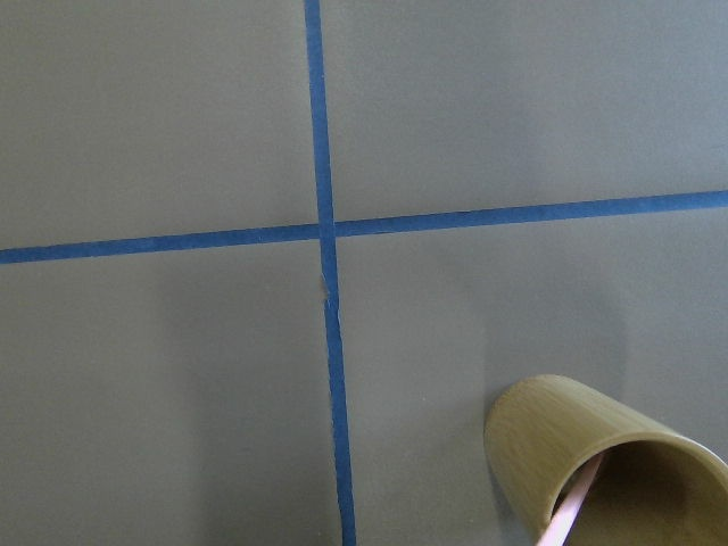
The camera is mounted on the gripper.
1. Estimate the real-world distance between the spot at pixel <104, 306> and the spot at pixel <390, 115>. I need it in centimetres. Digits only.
22.8
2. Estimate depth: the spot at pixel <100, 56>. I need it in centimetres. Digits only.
35.2
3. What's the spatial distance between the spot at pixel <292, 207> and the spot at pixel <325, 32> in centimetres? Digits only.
11.7
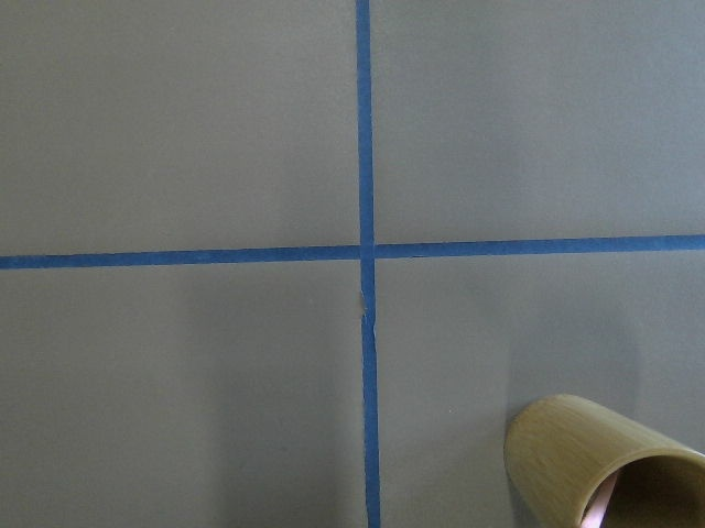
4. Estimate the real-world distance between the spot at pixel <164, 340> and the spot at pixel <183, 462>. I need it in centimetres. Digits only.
8.9
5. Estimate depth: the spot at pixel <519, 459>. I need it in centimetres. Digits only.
31.4
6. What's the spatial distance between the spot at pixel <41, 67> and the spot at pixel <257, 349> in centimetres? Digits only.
27.6
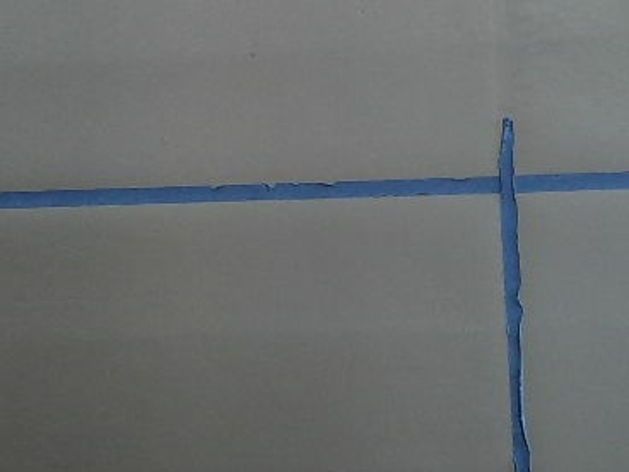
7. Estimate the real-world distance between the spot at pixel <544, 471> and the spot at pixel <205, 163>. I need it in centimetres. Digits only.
25.4
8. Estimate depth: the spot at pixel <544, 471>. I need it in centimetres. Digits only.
43.3
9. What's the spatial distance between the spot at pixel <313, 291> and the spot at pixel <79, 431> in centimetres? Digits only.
15.4
